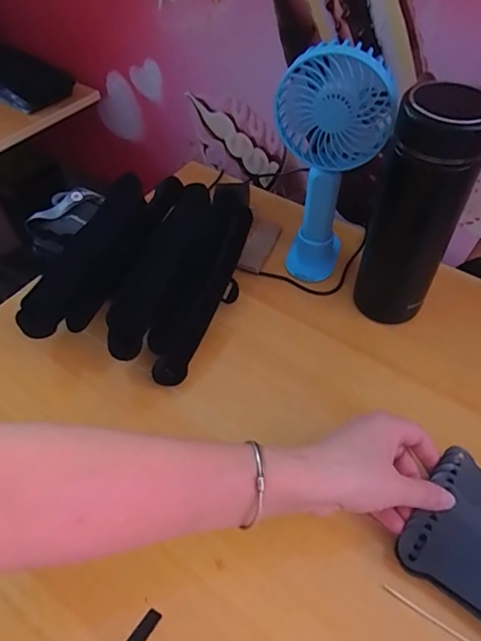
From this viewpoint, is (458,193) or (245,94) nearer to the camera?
(458,193)

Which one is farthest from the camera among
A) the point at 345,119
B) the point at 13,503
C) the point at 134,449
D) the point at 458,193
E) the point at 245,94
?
the point at 245,94

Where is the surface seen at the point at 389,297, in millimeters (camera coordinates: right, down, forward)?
(149, -23, 465)

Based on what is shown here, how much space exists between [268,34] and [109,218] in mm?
285

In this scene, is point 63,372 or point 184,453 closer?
point 184,453

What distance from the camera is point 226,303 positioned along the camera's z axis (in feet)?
1.567

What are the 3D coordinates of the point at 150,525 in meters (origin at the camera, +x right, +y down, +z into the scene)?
(-0.050, 0.115, 0.261)

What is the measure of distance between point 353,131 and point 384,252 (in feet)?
0.385

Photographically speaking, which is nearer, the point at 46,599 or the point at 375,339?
the point at 46,599

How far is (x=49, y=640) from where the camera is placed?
310 mm

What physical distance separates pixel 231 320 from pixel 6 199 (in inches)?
36.00

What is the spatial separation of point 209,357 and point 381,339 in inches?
6.89

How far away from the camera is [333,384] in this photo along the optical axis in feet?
1.463

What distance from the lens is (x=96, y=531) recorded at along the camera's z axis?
0.249 meters

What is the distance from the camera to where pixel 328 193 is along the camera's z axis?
0.472 metres

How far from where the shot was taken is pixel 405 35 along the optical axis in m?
0.452

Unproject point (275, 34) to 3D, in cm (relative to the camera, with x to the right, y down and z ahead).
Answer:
(4.1, -33.0, 53.7)

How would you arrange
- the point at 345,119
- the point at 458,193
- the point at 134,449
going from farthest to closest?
the point at 345,119
the point at 458,193
the point at 134,449

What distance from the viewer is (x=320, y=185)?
1.529ft

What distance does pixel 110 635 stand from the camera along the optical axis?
31.1cm

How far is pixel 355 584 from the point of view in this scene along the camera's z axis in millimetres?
327

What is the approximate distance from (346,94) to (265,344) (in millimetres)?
241

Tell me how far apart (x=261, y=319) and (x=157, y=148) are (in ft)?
1.377
